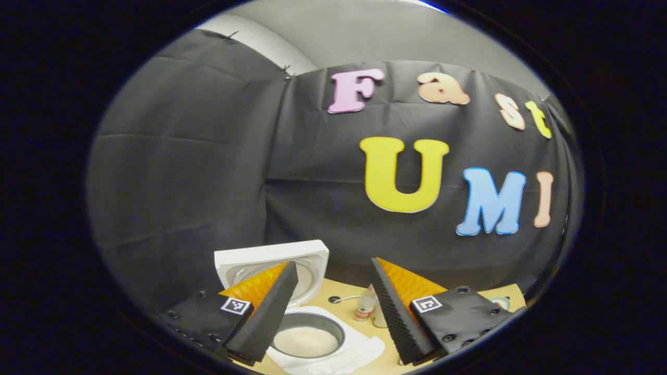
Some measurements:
What is the depth value of pixel (349, 177)?
1) 34.2 cm
2) 72.3 cm
Answer: 2) 72.3 cm
camera to pixel (432, 151) distance pls
1) 57.6 cm
2) 120.7 cm
Answer: 1) 57.6 cm
What's the camera's distance to pixel (218, 158)?
1) 123.4 cm
2) 61.6 cm
Answer: 2) 61.6 cm
Pixel (431, 268) from pixel (440, 164), distance?
1) 113.7 cm
2) 23.8 cm
3) 248.5 cm
4) 52.0 cm
Answer: 4) 52.0 cm
Pixel (431, 268) closer than 100 cm to the lens?
1) No
2) Yes
Answer: 2) Yes
